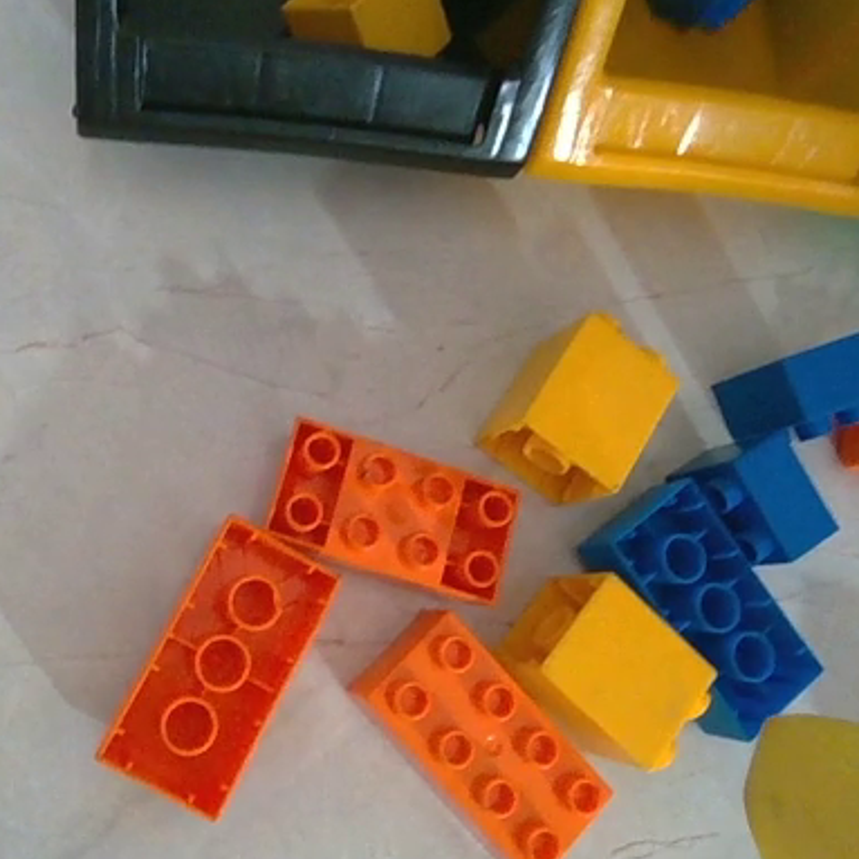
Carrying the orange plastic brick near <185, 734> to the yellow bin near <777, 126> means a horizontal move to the right in the frame.
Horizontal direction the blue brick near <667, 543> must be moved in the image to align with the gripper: left.
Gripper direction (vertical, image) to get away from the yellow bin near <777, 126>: down.
